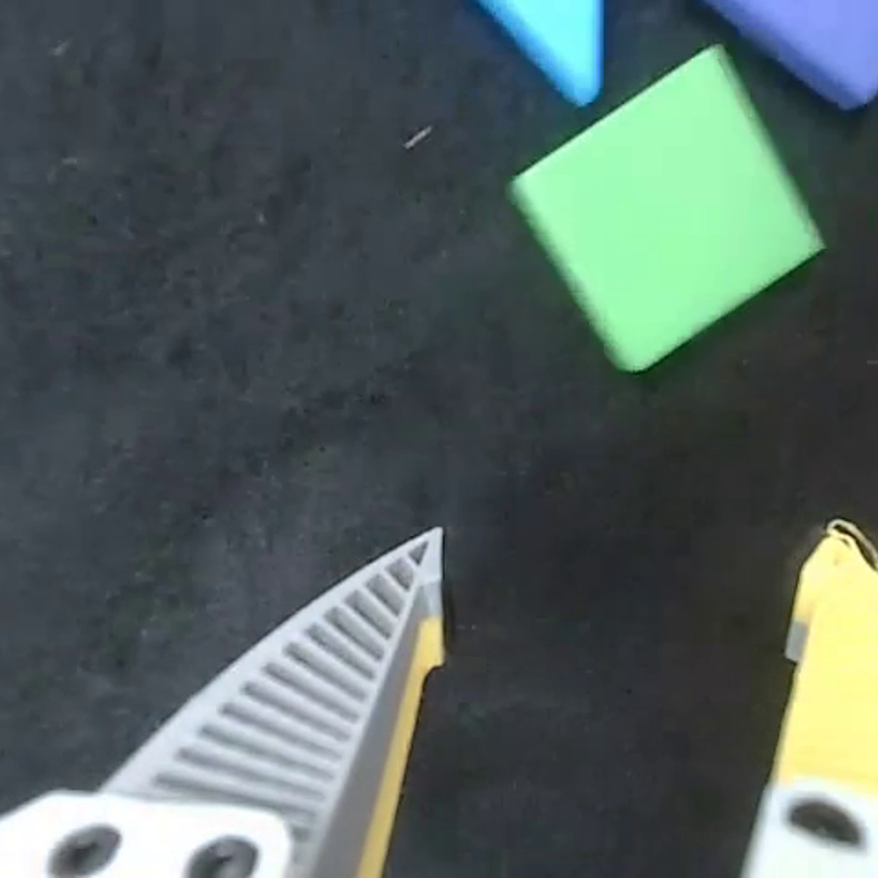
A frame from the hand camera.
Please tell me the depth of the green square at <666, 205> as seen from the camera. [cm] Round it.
13
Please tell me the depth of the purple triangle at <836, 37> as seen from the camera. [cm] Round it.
12
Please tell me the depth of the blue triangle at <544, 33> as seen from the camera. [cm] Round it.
12
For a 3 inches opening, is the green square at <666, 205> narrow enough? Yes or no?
Yes
